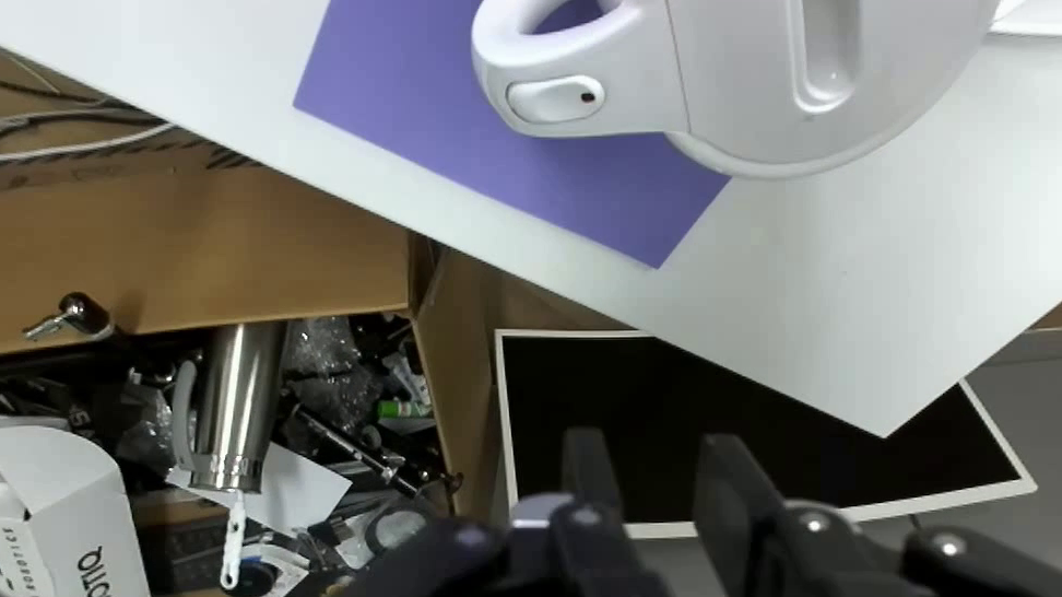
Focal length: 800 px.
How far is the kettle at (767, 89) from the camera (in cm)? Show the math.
Physical size ≈ 16.5 cm
Endpoints: (482, 89), (946, 89)
Size in pixels = 946 - 482 = 464 px
Distance from the camera = focal length × physical size / size in pixels = 800 × 16.5 / 464 = 28.4 cm
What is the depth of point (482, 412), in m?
1.224
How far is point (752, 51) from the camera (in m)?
0.266
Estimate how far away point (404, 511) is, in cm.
110.0
